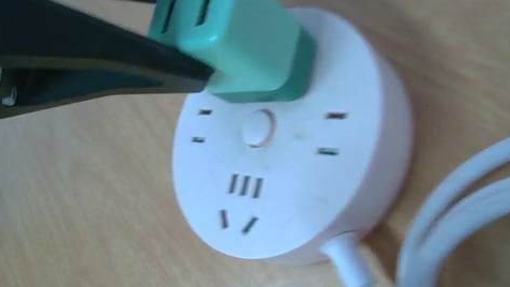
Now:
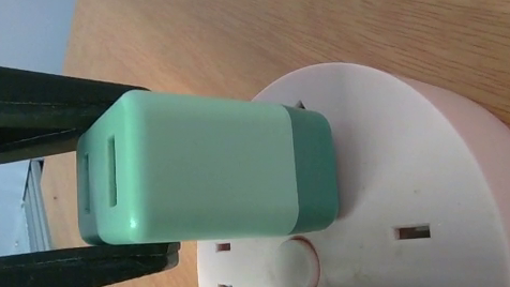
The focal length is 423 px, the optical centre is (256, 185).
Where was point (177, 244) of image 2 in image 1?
[214, 74]
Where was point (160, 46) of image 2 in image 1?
out of view
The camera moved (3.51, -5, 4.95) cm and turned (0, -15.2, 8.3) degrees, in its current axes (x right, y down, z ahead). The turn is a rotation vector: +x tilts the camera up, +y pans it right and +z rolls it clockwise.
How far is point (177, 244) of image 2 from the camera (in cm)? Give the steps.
In image 1: (214, 74)
Lens distortion: small
Corrected for the turn = (214, 74) rotated by (0, 15.2, -8.3) degrees = (311, 73)
Shift in y = 73 − 244 = -171 px
Pixels from centre = 73 − 185 = -112 px
Depth = (focal length × move down − pixels from centre × move ahead) ÷ shift = (423 × (-5) − (-112) × 4.95) ÷ (-171) = (-2115 − (-554.4)) ÷ (-171) = -1560.6 ÷ (-171) = 9.1 cm
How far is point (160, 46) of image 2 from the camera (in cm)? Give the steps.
In image 1: out of view, so can't triangulate
Depth ≈ 27.0 cm
